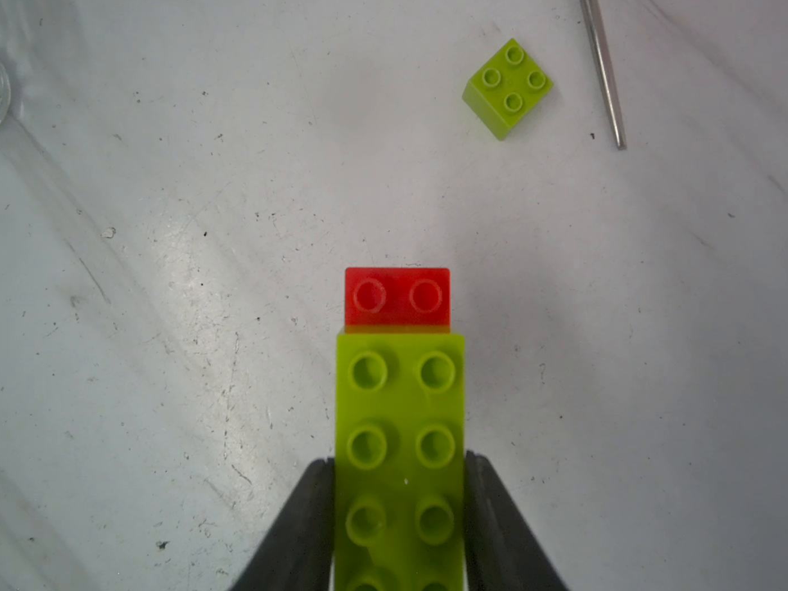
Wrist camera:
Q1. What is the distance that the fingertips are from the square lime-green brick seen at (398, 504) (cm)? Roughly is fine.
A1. 1cm

